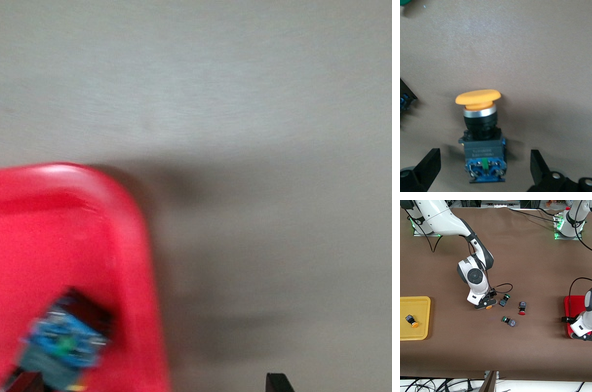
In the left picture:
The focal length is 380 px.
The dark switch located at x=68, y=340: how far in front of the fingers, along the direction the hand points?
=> 1.0 inches.
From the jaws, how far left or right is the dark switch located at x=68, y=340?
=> Left 1.8 inches.
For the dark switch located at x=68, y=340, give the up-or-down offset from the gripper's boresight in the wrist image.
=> Up 0.3 inches.
